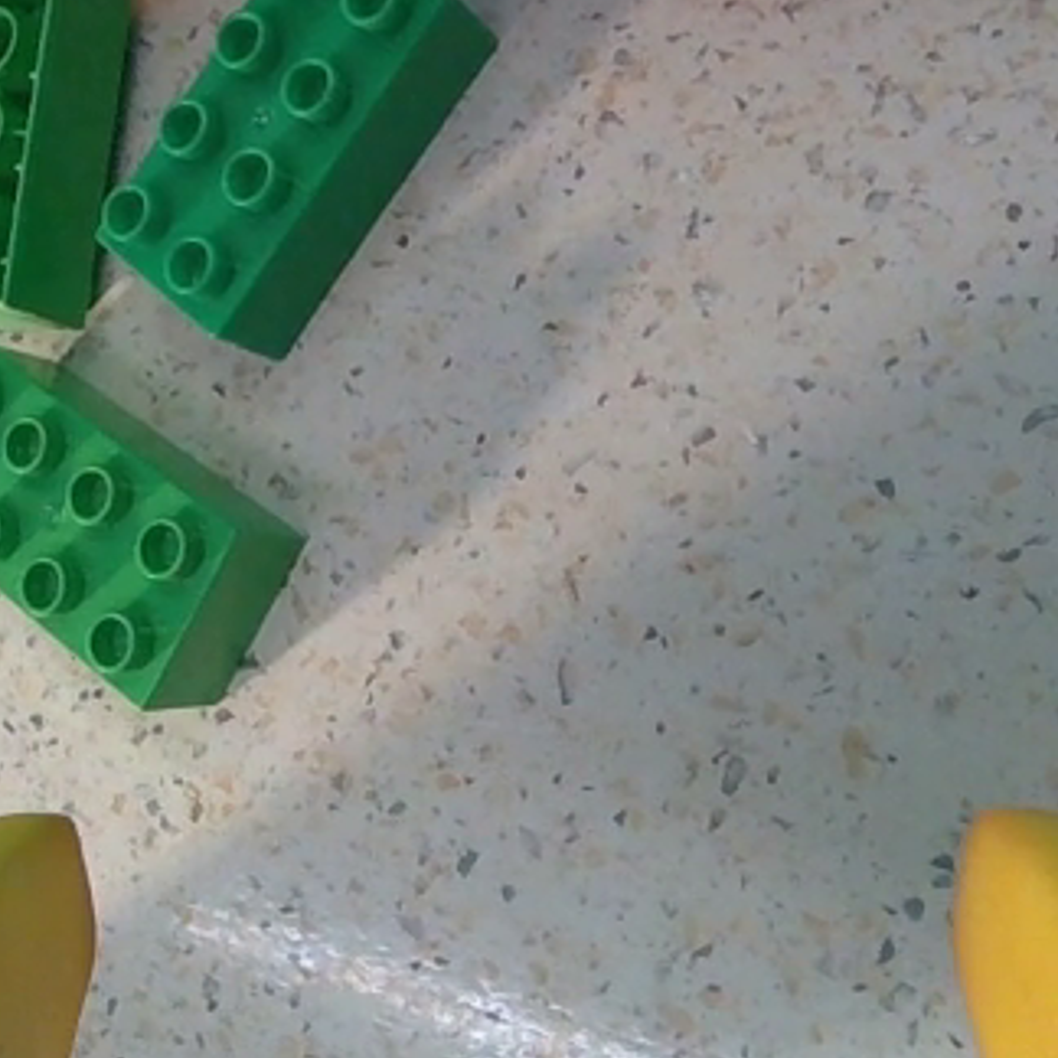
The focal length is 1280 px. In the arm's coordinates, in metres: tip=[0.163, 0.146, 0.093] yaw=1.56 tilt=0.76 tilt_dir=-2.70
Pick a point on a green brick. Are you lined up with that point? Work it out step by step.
Green brick: at (334, 80)
Where the gripper would land if lowered vertically: (768, 785)
Offset right in the image ≈ -0.052 m
Offset up in the image ≈ 0.099 m
Image right, in the arm's axes = (cos(yaw), sin(yaw)) = (cos(1.56), sin(1.56)) = (0.011, 1.000)
Image up, in the arm's axes = (-sin(yaw), cos(yaw)) = (-1.000, 0.011)
Move = offset right × image right + offset up × image up = -0.052 × (0.011, 1.000) + 0.099 × (-1.000, 0.011) = (-0.100, -0.051) m
New position = tip + move = (0.163, 0.146) + (-0.100, -0.051) = (0.063, 0.095) m
Length of the move = √((-0.100)² + (-0.051)²) = 0.112 m
Lined up (within 0.02 m)? 0.112 ≥ 0.02, so no
